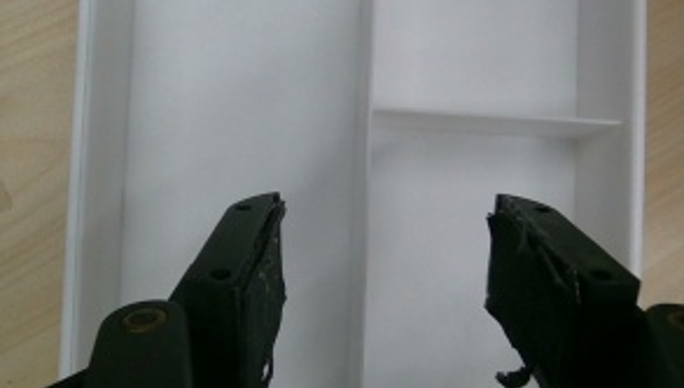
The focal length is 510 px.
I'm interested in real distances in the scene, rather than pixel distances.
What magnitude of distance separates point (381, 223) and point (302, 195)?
2.7cm

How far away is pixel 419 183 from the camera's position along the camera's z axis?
168mm

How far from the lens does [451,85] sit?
0.561ft

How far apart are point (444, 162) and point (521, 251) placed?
0.262 ft

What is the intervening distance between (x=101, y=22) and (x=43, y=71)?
3.0cm

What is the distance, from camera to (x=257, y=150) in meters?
0.165

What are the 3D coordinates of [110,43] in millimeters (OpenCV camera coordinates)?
(-69, -45, 153)

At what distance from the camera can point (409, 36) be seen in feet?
0.560

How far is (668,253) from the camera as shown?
173 mm

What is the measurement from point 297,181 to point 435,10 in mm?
74

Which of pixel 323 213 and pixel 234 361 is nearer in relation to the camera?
pixel 234 361

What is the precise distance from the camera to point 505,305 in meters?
0.099

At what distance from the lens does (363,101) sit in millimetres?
161

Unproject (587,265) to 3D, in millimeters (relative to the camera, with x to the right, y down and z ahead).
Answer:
(37, 11, 77)

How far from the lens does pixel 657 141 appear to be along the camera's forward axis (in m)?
0.175

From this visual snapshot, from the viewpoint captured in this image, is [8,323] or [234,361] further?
[8,323]

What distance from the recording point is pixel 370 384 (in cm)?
16.3

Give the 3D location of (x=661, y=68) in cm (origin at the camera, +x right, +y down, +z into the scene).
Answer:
(11.2, -4.4, 17.7)

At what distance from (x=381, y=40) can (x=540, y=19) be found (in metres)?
0.056

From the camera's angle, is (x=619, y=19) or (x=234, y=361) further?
(x=619, y=19)

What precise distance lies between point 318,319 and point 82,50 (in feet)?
0.339
